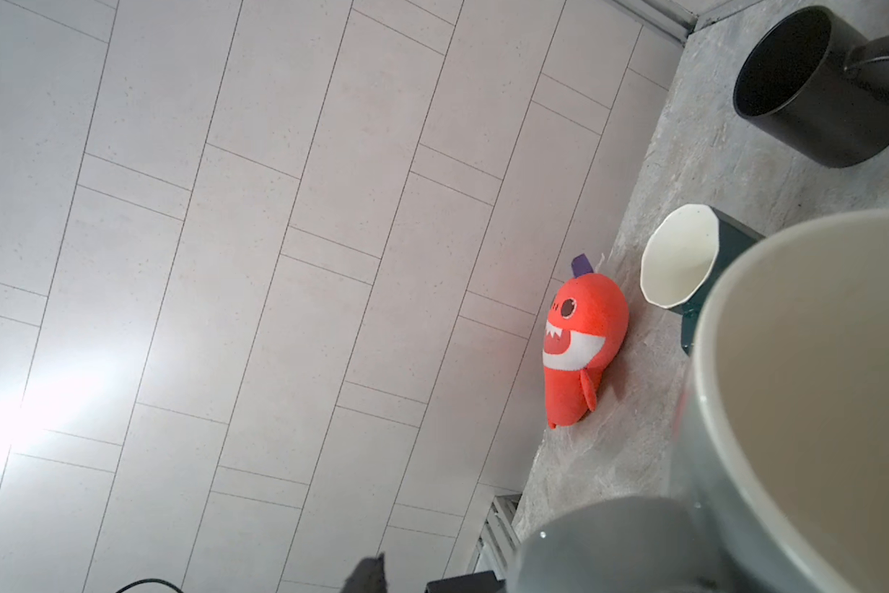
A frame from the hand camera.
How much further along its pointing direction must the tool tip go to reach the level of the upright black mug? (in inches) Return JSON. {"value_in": 12.5}
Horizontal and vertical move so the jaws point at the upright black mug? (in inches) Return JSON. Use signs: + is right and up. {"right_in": 9.4, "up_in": 2.3}
